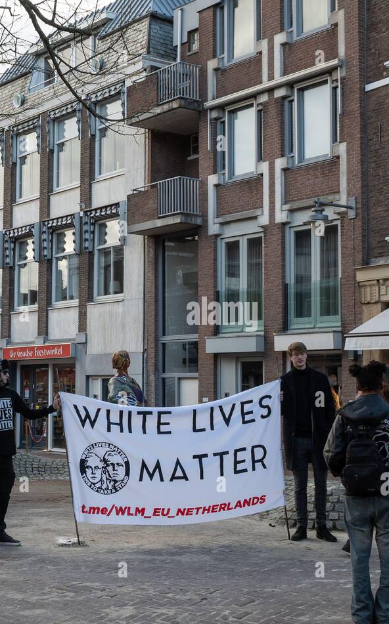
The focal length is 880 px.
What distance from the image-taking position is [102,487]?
30.3ft

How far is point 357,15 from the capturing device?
19011mm

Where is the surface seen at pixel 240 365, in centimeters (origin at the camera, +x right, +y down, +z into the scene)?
(114, 134, 2192)

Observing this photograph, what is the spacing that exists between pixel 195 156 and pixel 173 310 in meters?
4.37

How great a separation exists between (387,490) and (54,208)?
78.0ft

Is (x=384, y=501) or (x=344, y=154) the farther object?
(x=344, y=154)

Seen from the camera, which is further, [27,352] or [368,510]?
[27,352]

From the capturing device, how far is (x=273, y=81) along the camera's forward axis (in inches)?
825

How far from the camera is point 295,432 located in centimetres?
979

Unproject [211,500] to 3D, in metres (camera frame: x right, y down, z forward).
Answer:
(0.18, 2.00, 9.31)

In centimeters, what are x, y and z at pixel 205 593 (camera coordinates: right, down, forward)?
(9, 236, 731)

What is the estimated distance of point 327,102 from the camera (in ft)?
65.5

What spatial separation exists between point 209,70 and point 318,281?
6885 millimetres

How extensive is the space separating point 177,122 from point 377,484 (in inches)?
751

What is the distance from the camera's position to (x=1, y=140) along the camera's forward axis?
105 ft

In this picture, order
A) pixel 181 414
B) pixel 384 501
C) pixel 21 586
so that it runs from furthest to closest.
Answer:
pixel 181 414, pixel 21 586, pixel 384 501

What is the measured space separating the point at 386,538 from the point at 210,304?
54.1ft

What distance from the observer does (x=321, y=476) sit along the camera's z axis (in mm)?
9580

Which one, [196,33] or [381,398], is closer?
[381,398]

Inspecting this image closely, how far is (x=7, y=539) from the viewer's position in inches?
376

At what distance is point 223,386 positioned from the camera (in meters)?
22.2

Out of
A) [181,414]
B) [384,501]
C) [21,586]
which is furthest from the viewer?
[181,414]

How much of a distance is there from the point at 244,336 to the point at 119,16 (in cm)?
1258
